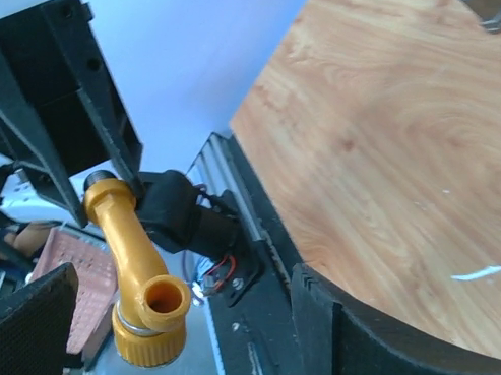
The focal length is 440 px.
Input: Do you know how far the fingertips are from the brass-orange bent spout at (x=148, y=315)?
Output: 3.3 centimetres.
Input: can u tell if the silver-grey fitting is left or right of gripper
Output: Right.
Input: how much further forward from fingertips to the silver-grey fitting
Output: 25.9 centimetres.
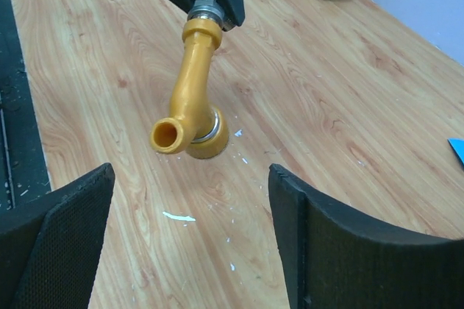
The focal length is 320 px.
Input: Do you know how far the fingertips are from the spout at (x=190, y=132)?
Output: 3.9 centimetres.
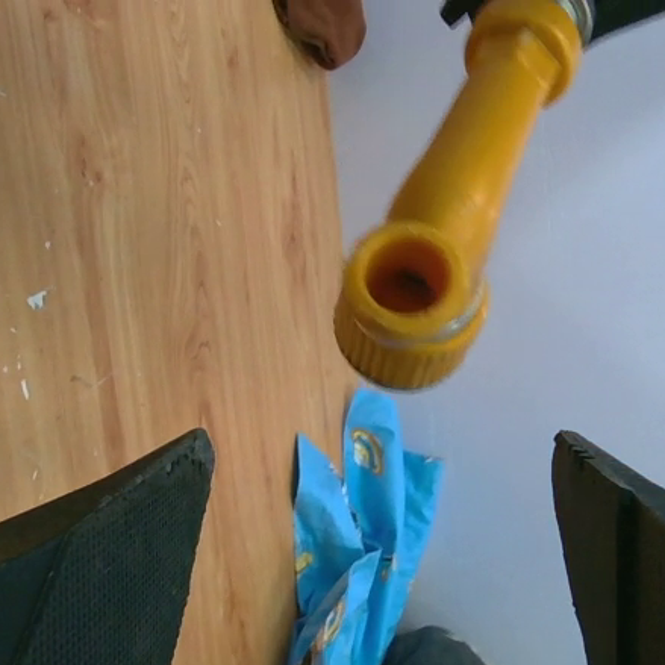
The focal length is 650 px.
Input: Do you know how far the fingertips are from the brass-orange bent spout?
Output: 4.9 centimetres.
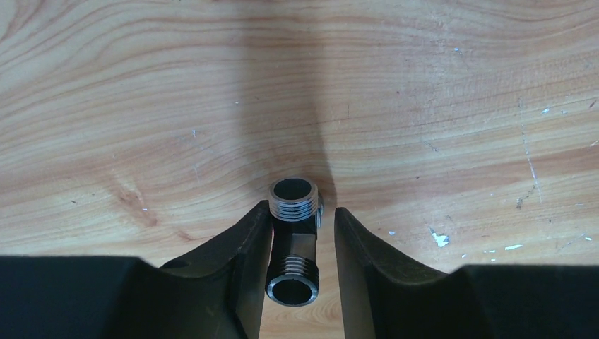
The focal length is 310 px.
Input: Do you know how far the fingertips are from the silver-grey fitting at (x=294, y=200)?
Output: 2.4 centimetres.
